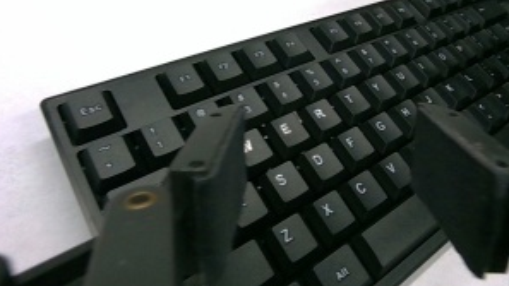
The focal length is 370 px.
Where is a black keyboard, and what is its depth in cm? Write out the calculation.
Position in the image: (328, 79)
Endpoints: (331, 17), (405, 277)
Size in the image = sqrt((405 - 331)**2 + (277 - 17)**2) = 270 px
Actual size ~ 13.3 cm
Distance = focal length * actual size / size in the image = 370 * 13.3 / 270 = 18.2 cm
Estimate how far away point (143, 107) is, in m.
0.149
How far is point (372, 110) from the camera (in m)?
0.181
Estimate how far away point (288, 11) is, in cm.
23.9
